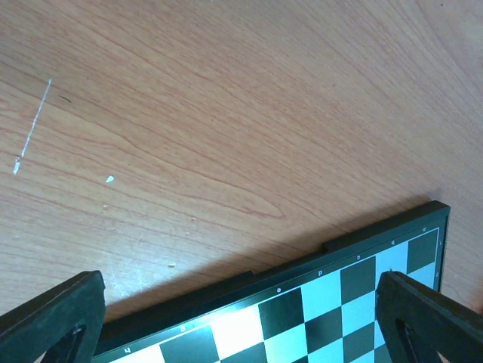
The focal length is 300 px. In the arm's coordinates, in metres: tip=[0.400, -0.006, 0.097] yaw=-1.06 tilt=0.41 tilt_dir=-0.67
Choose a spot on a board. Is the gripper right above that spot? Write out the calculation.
Board: pixel (315, 317)
Going straight down, the gripper lands at: (187, 205)
Error right in the picture ≈ 0.083 m
Error up in the picture ≈ -0.089 m
Picture right, in the arm's axes = (cos(yaw), sin(yaw)) = (cos(-1.06), sin(-1.06)) = (0.489, -0.872)
Picture up, in the arm's axes = (-sin(yaw), cos(yaw)) = (0.872, 0.489)
Move = error right × picture right + error up × picture up = 0.083 × (0.489, -0.872) + (-0.089) × (0.872, 0.489) = (-0.037, -0.116) m
Goal = tip + move = (0.400, -0.006) + (-0.037, -0.116) = (0.363, -0.122) m
Distance to move = √((-0.037)² + (-0.116)²) = 0.122 m
Lined up (within 0.02 m)? 0.122 ≥ 0.02, so no
